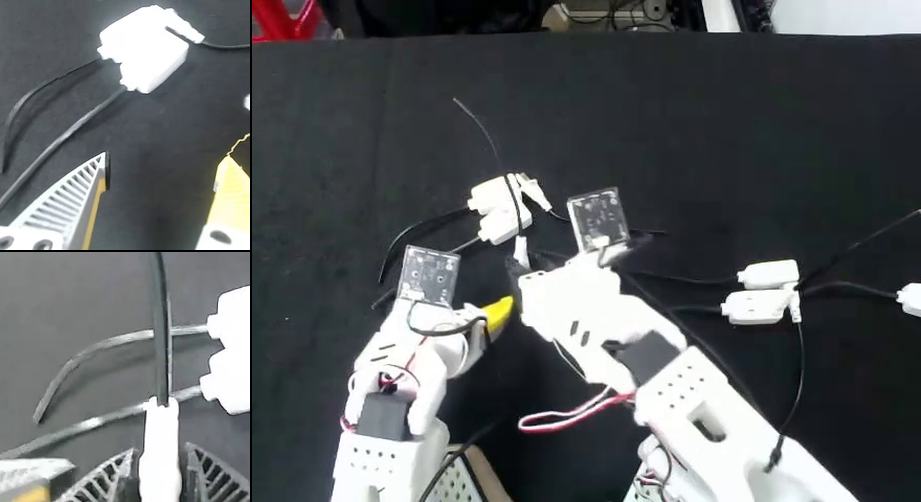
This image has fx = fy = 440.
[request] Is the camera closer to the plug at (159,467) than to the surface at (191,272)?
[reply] yes
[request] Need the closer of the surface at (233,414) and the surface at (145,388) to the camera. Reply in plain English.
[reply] The surface at (233,414) is nearer.
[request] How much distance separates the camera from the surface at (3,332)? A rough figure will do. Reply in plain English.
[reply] The surface at (3,332) sits about 371 mm away.
